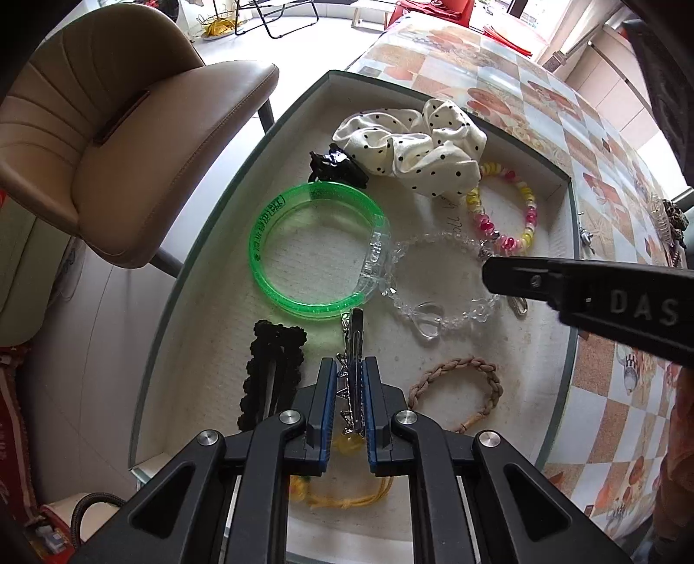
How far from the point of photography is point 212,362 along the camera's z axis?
13.2 centimetres

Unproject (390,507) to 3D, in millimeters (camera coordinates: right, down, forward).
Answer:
(24, 124, 120)

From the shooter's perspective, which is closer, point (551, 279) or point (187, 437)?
point (551, 279)

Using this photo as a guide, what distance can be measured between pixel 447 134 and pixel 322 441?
163 millimetres

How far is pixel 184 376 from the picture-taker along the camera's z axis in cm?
12.5

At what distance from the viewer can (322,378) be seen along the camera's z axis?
0.331 ft

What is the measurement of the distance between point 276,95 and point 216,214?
3.914 feet

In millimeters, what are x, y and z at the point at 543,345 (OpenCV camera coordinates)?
(130, 33, 143)

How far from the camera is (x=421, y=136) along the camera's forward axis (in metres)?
0.14

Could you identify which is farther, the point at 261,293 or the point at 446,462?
the point at 261,293

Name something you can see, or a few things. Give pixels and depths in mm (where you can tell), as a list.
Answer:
- black hair clip (271,369): 128 mm
- shallow tray (559,182): 156 mm
- silver hair clip (354,342): 126 mm
- clear bead bracelet (433,303)
- braided tan bracelet (459,385)
- green bangle (277,226)

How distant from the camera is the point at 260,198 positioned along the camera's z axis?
0.480 feet

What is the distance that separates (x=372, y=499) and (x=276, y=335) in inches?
4.22

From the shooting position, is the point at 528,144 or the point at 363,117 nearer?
the point at 363,117

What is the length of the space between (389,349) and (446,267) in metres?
0.06

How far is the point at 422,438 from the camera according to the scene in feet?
0.23

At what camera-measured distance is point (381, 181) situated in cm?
16.1

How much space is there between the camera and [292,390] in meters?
0.13
